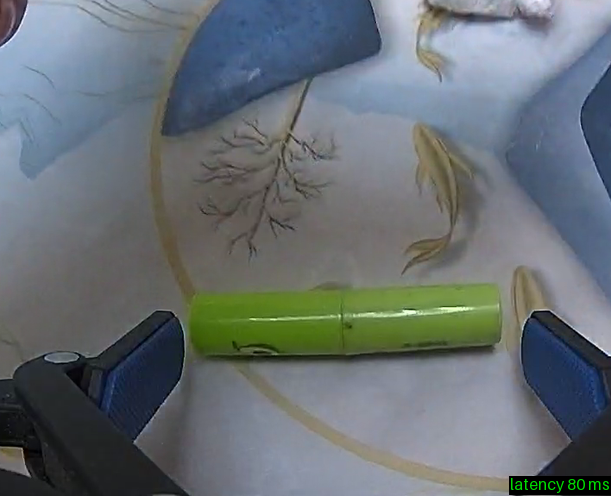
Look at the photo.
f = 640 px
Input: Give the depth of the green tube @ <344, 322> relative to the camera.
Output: around 16.3 cm
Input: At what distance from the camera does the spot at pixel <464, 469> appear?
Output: around 15.7 cm
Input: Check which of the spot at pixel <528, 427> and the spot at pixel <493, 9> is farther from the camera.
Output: the spot at pixel <493, 9>
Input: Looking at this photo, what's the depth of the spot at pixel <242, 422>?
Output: around 17.0 cm
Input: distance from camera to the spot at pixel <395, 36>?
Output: around 22.3 cm
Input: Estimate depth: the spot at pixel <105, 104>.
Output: around 22.5 cm
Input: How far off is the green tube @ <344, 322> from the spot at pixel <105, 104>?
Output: around 12.5 cm
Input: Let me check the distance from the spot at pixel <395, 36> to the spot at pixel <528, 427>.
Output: around 14.2 cm
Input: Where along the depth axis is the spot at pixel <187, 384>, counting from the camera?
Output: around 17.6 cm
